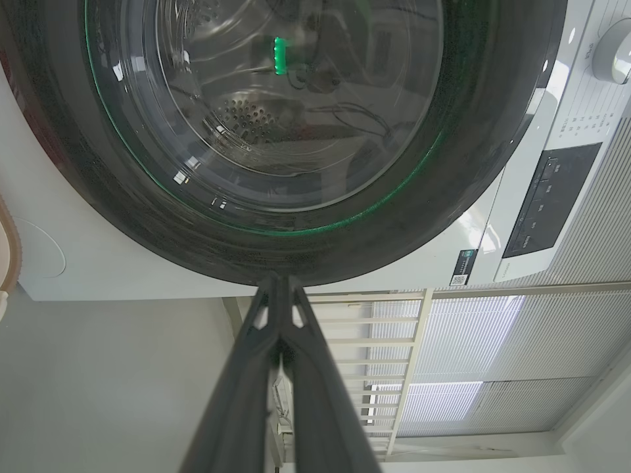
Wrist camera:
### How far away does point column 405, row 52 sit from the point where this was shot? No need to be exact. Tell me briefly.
Roughly 323 mm.

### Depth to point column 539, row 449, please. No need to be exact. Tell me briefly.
Roughly 2297 mm.

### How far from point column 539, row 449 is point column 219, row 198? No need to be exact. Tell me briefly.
Approximately 3054 mm.

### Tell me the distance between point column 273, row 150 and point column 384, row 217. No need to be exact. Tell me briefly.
It comes to 155 mm.

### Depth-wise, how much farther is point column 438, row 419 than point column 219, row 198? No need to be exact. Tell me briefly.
Depth difference is 1960 mm.

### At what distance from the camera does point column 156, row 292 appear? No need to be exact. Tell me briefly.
The camera is 439 mm from point column 156, row 292.

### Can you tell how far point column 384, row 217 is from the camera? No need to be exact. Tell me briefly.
The depth is 383 mm.

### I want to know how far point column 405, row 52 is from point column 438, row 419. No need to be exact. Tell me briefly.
Straight line: 2684 mm.

